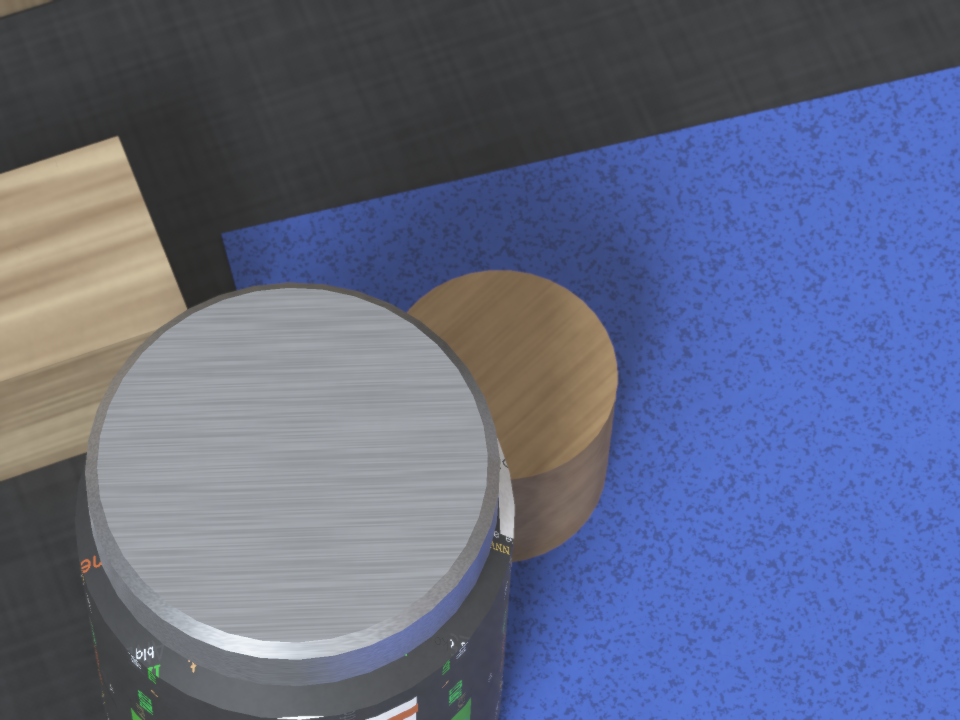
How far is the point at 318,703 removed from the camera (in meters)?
0.617

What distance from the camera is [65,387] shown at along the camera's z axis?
69.9cm

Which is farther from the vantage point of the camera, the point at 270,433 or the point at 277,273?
the point at 277,273

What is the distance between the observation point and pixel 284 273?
74.2 centimetres

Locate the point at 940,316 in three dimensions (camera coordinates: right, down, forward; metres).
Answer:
(0.087, -0.008, 0.741)

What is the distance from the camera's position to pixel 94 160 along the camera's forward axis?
708 mm

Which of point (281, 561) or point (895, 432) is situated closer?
point (281, 561)

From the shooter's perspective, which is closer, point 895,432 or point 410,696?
point 410,696

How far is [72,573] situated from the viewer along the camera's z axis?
715mm

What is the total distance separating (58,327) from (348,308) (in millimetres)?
84

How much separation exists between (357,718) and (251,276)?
0.464ft

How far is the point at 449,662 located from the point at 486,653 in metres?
0.020

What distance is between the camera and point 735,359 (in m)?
0.736

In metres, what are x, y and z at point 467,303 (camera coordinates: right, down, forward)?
(-0.002, -0.010, 0.699)

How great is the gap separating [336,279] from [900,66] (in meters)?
0.119

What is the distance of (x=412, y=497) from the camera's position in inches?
24.13

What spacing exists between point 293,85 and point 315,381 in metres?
0.150

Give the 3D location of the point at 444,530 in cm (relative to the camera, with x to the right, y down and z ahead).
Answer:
(-0.5, 2.6, 61.1)

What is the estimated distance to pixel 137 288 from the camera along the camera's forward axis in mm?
696

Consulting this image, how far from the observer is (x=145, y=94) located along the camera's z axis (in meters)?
0.759

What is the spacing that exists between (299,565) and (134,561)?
0.083ft
